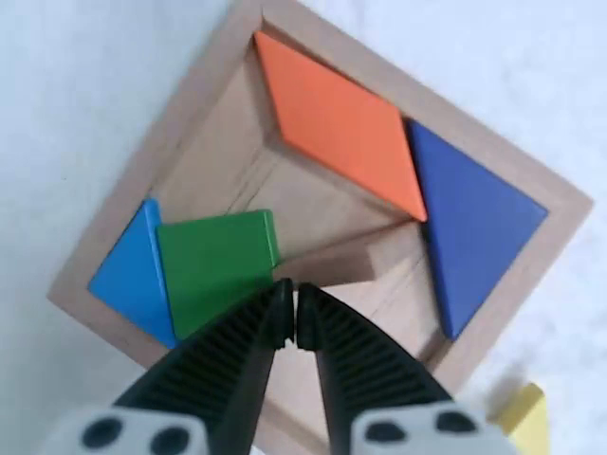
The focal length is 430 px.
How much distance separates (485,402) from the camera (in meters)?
0.136

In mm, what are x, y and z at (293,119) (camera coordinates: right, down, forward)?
(-6, -31, 124)

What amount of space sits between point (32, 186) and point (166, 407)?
9.7 centimetres

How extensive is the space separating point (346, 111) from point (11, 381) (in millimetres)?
142

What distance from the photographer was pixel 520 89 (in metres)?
0.128

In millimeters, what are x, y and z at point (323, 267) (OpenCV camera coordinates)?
(3, 11, 122)

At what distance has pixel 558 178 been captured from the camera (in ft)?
0.404

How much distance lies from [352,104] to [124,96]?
0.232 ft

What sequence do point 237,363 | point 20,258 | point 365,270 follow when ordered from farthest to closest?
point 20,258 → point 365,270 → point 237,363

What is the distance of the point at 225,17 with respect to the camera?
0.427 feet

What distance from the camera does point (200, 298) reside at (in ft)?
0.432

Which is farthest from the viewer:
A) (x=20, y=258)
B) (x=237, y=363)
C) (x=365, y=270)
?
(x=20, y=258)

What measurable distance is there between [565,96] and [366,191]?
0.065 m

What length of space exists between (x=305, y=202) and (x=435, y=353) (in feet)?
0.201

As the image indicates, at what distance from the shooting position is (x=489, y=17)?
0.126m

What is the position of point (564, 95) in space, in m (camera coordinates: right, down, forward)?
(0.075, -0.039, 0.127)

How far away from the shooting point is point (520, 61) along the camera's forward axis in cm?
12.7

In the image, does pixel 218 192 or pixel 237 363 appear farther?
pixel 218 192

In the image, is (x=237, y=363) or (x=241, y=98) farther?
(x=241, y=98)

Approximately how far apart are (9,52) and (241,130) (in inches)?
3.06

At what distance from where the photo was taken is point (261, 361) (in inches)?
4.05

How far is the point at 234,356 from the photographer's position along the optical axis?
93 millimetres

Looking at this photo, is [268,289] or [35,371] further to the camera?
[35,371]
